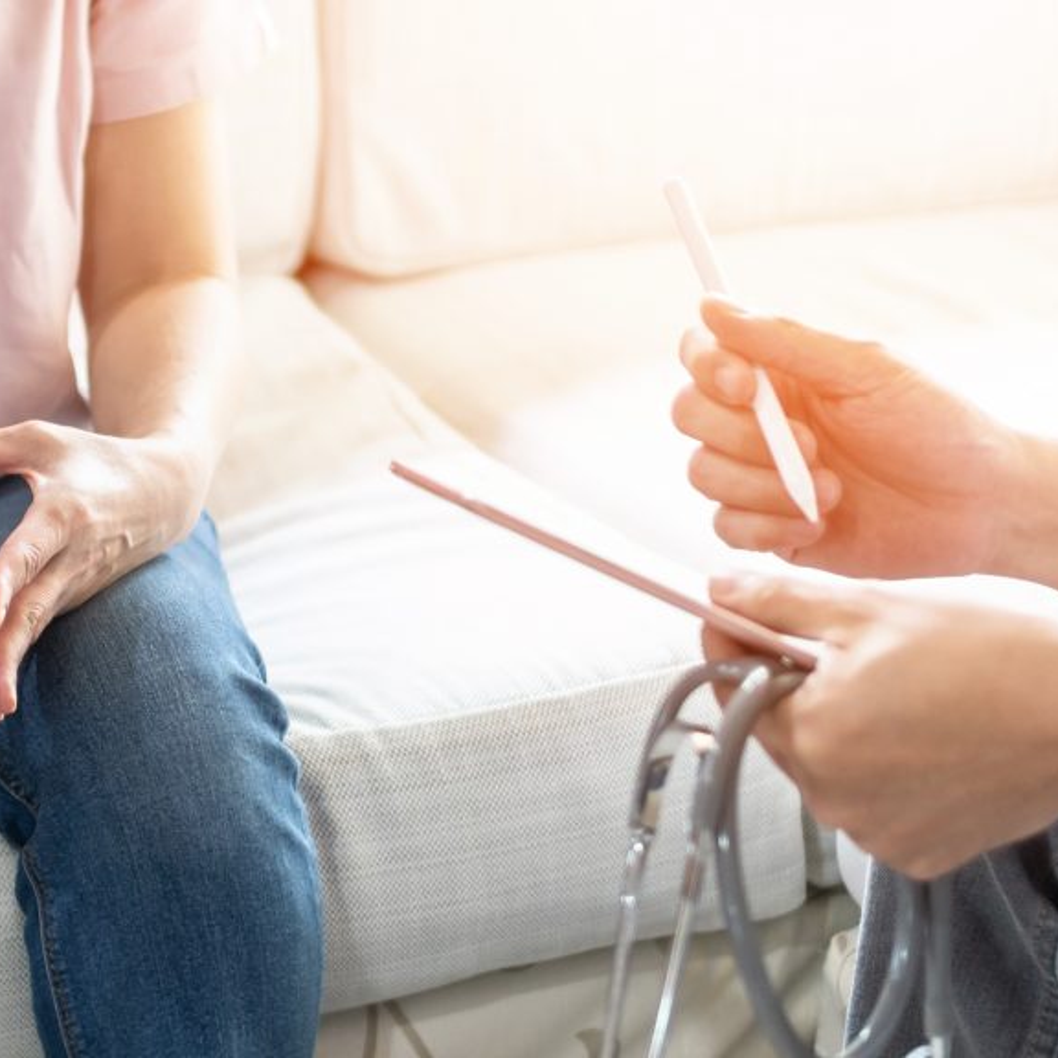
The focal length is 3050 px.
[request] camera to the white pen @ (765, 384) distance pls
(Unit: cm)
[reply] 138.0 cm or so.
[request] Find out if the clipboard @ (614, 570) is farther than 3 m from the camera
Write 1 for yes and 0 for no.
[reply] 0
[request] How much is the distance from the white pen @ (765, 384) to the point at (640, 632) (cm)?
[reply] Around 33.5 cm.
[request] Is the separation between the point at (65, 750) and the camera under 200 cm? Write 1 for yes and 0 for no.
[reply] 1
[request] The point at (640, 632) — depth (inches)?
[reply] I'd say 66.6 in.
